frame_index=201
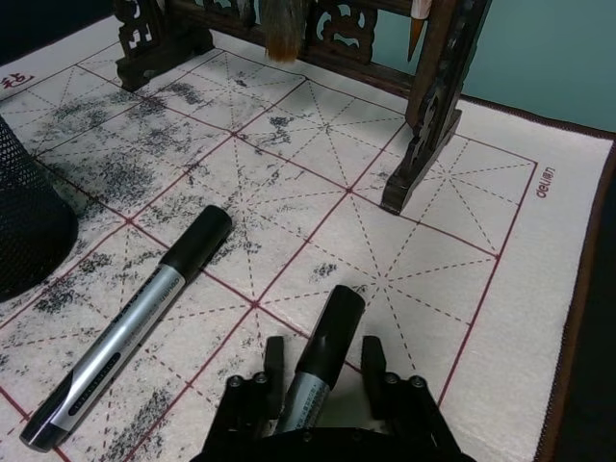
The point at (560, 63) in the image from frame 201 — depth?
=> About 28.2 cm
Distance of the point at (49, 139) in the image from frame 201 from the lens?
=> About 28.4 cm
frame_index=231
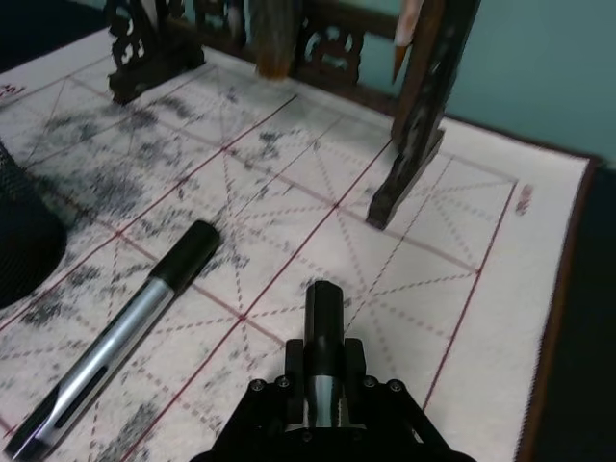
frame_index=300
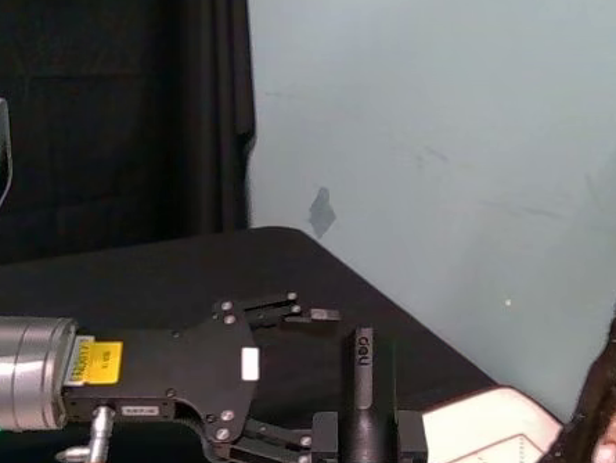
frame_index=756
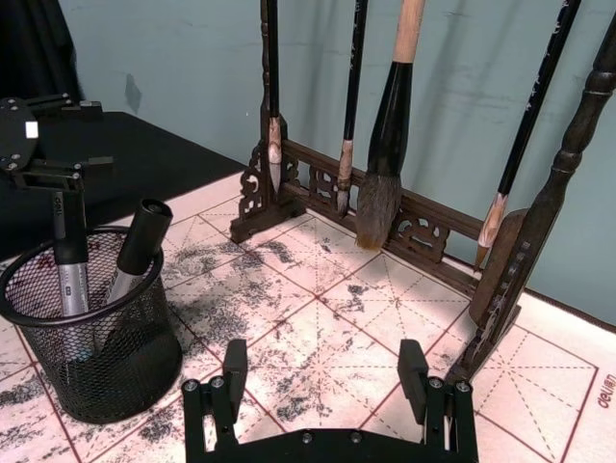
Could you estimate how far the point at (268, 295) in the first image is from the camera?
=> About 20.5 cm
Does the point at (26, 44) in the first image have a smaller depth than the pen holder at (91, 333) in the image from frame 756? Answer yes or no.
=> No
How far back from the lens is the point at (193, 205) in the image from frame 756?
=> About 47.2 cm
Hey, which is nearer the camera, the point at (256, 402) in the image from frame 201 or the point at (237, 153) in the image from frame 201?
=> The point at (256, 402) in the image from frame 201
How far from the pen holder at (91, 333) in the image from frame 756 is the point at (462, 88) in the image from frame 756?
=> About 34.5 cm
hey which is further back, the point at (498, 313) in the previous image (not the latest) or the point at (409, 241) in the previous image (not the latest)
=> The point at (409, 241) in the previous image (not the latest)
